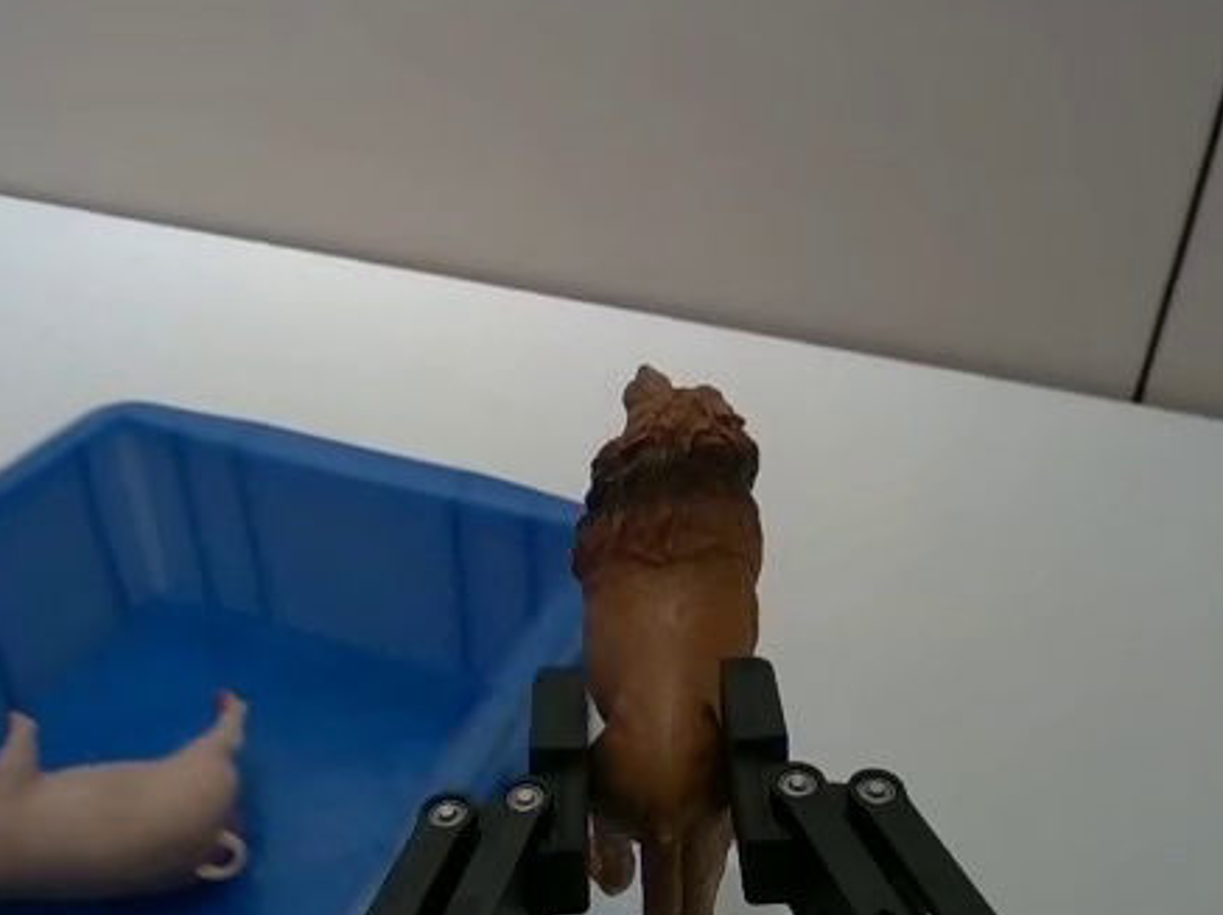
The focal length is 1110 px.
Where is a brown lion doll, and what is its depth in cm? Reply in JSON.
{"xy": [670, 597], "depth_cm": 16.8}
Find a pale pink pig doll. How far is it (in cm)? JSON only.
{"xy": [43, 824], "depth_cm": 25.6}
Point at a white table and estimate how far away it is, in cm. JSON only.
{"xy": [1132, 586], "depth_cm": 38.5}
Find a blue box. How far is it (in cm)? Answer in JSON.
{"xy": [183, 555], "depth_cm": 35.5}
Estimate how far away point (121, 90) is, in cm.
61.4
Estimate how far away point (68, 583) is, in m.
0.331
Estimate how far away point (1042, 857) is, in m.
0.293
